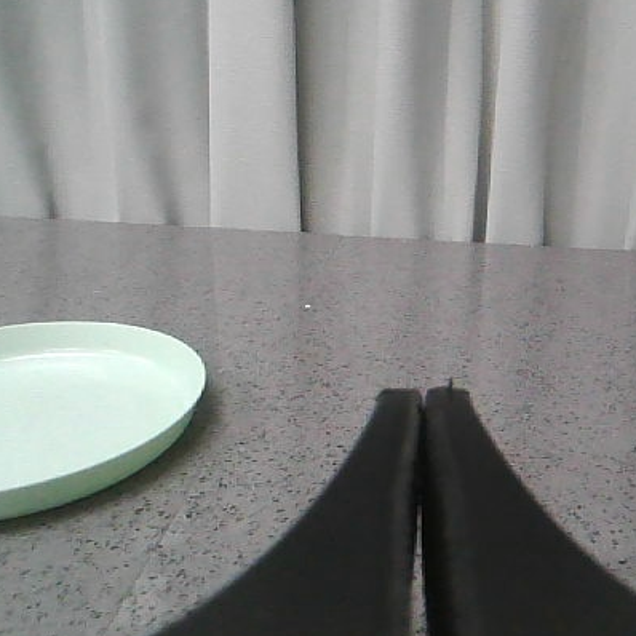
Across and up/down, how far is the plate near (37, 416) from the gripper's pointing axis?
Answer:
It's 0.194 m left and 0.155 m down.
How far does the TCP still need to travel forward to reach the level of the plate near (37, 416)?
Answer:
Approximately 0.249 m.
